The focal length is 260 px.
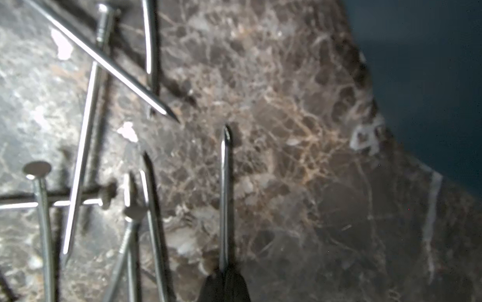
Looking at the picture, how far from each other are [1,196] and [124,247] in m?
0.042

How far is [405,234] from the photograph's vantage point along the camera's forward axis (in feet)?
0.339

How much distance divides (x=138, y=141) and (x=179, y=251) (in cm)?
4.0

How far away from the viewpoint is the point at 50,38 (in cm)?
6.7

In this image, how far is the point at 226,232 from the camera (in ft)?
0.306

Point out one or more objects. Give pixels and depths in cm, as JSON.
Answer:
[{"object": "single nail", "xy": [225, 198], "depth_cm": 8.9}]

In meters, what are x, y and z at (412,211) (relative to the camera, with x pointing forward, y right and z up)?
(0.100, 0.061, -0.020)

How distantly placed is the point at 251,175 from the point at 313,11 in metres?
0.050

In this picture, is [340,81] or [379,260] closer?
[340,81]

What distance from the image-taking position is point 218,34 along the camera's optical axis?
0.239 feet

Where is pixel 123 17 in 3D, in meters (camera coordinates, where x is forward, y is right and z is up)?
(0.068, -0.033, 0.034)

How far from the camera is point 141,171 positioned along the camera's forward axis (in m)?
0.083

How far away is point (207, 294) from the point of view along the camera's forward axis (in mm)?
82

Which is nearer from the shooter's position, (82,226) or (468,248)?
(82,226)

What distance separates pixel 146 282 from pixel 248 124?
66mm

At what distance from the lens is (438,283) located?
0.113 m

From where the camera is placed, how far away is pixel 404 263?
0.108m
